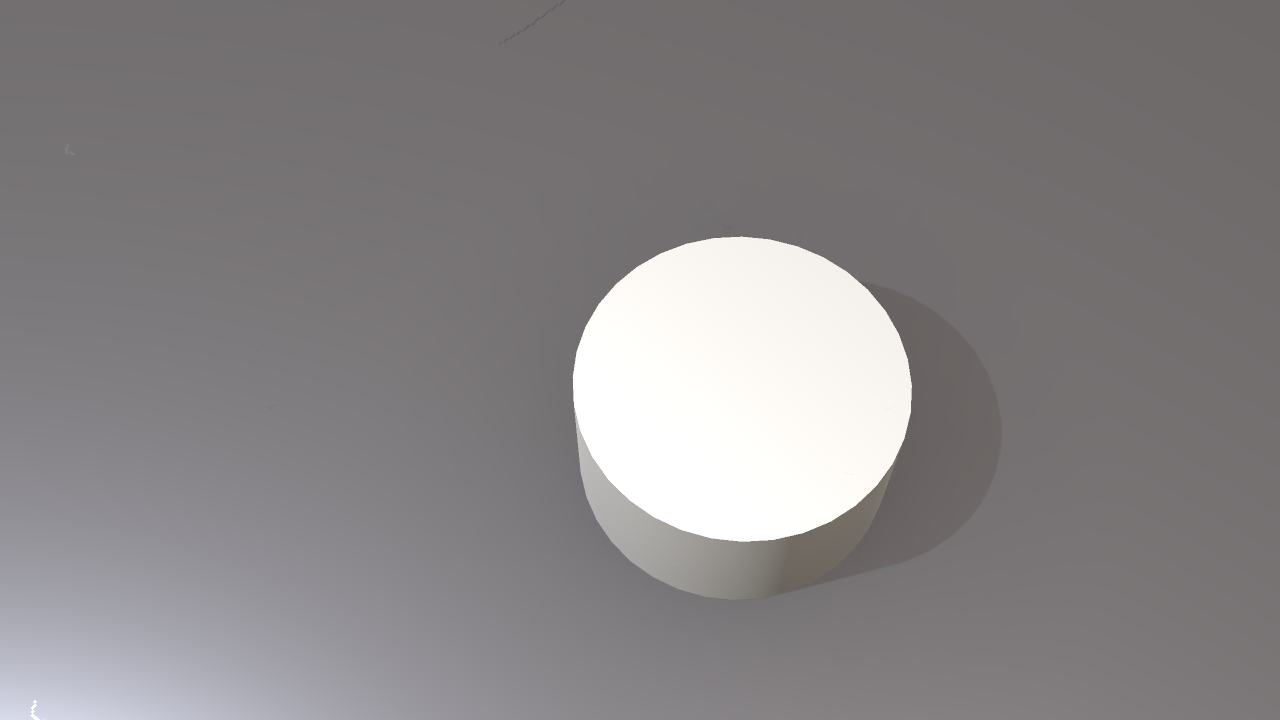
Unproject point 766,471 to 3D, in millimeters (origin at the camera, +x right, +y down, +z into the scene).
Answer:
(19, 17, 230)

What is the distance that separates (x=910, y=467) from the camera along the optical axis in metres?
0.261

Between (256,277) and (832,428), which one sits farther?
(256,277)

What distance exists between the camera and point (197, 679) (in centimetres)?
24.4

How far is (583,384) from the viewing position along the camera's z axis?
23.7cm

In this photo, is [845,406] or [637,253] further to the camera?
[637,253]

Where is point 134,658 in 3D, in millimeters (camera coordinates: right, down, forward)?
(-81, 48, 246)

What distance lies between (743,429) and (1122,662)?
7.3cm

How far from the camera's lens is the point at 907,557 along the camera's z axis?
253mm

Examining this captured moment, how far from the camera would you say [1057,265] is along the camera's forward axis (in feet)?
0.913

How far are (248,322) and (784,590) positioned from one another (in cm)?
10.6

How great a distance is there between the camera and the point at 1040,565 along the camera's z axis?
9.94 inches

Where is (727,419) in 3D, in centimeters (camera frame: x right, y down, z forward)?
(1.3, 0.9, 23.4)

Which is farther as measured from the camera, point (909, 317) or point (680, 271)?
point (909, 317)

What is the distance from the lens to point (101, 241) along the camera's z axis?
0.282m

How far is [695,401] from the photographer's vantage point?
0.773ft

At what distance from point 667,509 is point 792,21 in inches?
4.74

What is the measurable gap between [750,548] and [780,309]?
39 mm

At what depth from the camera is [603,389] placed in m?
0.237

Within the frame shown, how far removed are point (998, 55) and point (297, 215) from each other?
13.9 cm

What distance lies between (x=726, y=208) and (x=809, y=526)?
79 millimetres
